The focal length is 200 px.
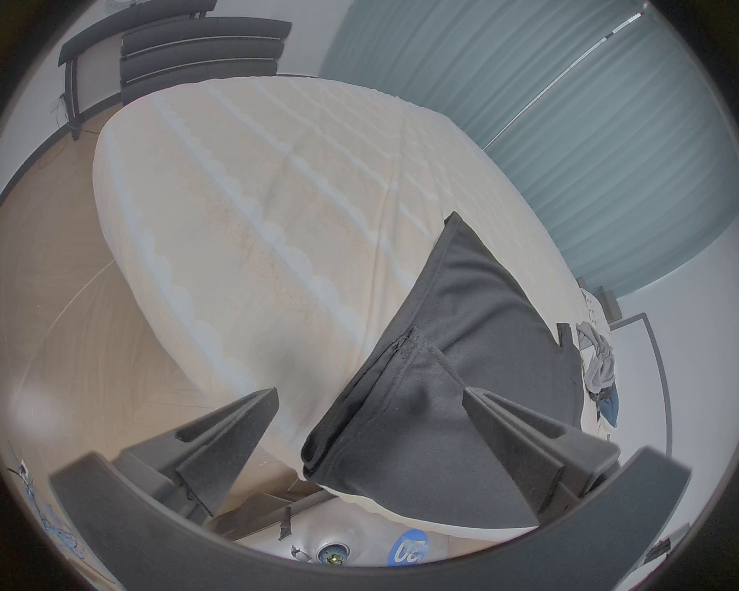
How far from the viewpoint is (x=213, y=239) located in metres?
0.111

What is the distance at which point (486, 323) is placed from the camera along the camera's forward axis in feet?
0.650

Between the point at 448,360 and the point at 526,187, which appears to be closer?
the point at 448,360

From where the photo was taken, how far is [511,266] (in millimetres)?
325

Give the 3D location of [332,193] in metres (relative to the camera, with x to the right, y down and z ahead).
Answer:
(-0.034, -0.098, 0.177)

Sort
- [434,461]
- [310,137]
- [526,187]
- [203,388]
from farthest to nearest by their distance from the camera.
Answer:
[526,187]
[310,137]
[434,461]
[203,388]

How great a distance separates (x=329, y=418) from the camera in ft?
0.348

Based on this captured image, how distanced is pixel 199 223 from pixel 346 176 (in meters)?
0.152

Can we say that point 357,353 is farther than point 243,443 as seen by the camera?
Yes

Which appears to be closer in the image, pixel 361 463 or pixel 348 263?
pixel 361 463

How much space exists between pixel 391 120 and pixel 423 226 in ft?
1.124

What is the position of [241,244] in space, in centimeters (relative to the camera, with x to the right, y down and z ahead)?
(-8.6, -3.5, 12.0)

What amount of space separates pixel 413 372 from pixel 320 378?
0.214ft

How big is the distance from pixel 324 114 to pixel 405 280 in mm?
300

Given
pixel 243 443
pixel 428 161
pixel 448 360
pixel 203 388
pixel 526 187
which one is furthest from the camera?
pixel 526 187

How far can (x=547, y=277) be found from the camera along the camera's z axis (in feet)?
1.507

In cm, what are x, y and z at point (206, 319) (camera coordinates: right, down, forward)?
(-9.5, 1.4, 9.8)

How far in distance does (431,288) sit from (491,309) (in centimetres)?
9.6

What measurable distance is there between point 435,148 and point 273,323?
52.0 centimetres

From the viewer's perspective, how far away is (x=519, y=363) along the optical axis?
0.687 feet

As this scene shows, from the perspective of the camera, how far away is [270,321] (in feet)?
0.373

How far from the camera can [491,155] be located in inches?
41.83

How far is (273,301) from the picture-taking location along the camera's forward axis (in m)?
0.118
